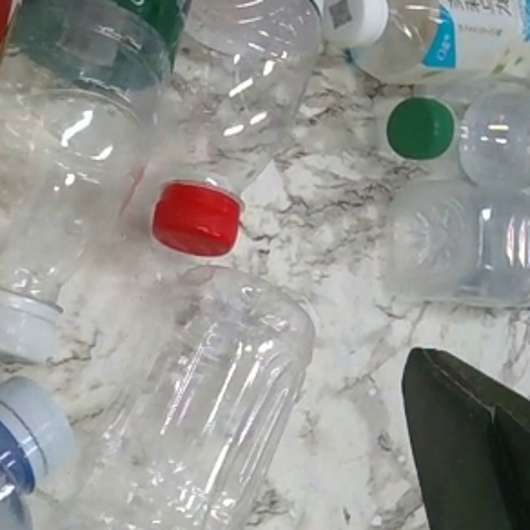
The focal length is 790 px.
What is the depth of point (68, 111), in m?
0.239
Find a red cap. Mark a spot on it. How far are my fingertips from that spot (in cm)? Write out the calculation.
Where the fingertips would meet: at (177, 366), depth ≈ 14.9 cm
Red cap: at (195, 225), depth ≈ 28.8 cm
Ahead = object depth − fingertip depth = 28.8 − 14.9 = 13.9 cm
Right of the fingertips ≈ 0.0 cm
Down from the fingertips ≈ -3.4 cm
Straight-line distance = √(ahead² + right² + down²) = √(13.9² + 0.0² + (-3.4)²) = 14.3 cm
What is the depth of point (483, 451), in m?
0.108
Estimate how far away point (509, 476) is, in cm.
10.0
